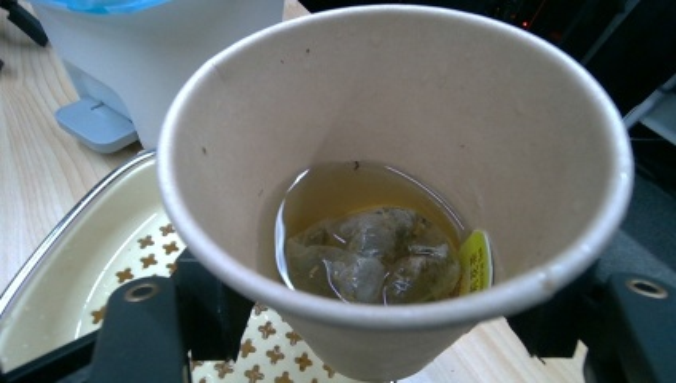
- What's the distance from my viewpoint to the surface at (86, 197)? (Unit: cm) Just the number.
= 14.8
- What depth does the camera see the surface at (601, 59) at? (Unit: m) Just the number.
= 1.653
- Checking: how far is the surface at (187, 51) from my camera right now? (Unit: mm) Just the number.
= 259
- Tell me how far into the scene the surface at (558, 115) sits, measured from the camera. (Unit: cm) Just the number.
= 7.2
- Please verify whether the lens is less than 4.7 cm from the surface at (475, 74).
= no
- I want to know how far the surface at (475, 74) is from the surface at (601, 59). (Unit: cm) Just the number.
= 208.4
